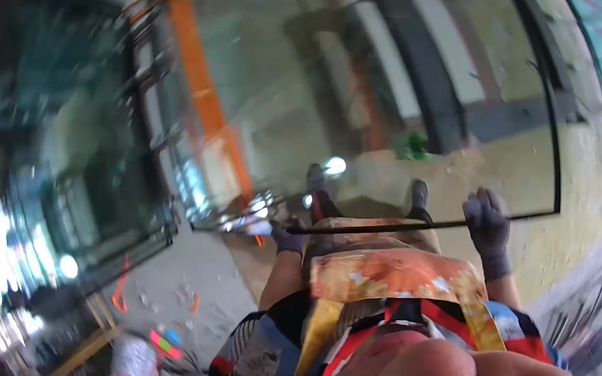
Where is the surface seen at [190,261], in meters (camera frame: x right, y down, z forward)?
(-0.682, 0.452, 1.381)

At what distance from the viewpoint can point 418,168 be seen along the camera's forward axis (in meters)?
1.171

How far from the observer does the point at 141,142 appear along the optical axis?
1.146 metres

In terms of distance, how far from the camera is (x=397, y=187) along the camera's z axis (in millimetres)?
1192

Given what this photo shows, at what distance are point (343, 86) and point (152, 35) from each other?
1133mm

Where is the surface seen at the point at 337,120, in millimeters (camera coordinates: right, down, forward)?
(191, -355, 1257)

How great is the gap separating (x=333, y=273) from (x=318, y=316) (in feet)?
0.184

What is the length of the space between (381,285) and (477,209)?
336 mm

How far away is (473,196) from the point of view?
419 millimetres

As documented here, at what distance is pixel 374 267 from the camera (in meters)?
0.247

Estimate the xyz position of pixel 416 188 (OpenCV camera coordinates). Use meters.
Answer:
(0.566, 0.001, 1.129)

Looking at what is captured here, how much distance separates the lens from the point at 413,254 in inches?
9.93

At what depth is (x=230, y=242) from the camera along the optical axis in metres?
1.354

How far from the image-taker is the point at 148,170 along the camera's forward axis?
1.213 metres

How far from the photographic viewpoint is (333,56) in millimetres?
1159
